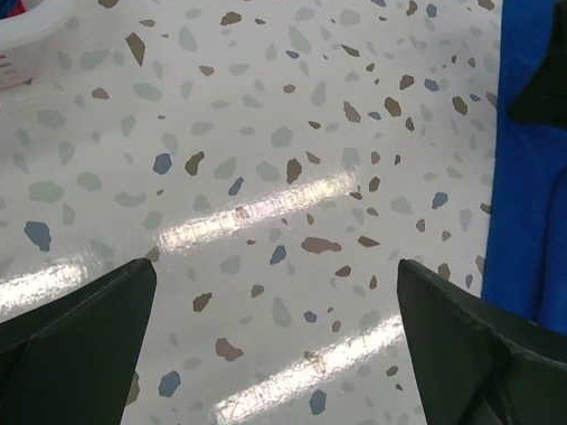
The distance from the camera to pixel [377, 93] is 368 mm.
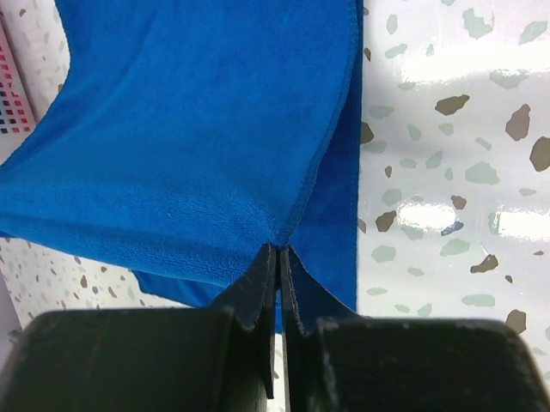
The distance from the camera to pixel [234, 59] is 258 mm.
